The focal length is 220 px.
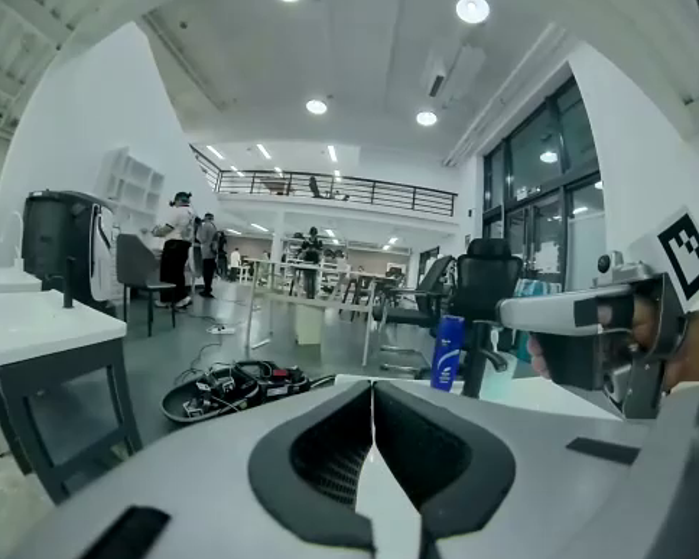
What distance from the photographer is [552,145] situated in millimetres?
2495

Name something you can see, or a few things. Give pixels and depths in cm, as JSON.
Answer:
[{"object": "blue bottle", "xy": [448, 351], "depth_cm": 40.2}]

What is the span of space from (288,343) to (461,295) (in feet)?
5.054

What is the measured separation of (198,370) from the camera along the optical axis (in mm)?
1164

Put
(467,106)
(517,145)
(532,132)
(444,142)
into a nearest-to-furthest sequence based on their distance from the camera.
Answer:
1. (532,132)
2. (517,145)
3. (467,106)
4. (444,142)

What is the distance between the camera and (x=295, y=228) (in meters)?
6.580

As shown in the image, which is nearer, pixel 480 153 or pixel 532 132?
pixel 532 132

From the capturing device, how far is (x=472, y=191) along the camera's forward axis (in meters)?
4.985

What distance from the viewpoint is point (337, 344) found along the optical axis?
81.07 inches

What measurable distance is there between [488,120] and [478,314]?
496.5 centimetres

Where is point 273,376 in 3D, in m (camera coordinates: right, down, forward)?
(-0.433, 0.547, 1.156)

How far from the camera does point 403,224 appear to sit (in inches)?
229.67

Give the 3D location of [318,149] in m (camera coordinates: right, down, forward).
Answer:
(-1.049, -4.177, 6.385)

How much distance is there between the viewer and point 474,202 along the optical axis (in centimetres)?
489.3

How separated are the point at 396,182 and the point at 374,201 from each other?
2.955 ft

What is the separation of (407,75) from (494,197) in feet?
11.728

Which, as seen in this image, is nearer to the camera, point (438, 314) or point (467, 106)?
point (438, 314)

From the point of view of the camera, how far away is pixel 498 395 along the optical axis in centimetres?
39.0
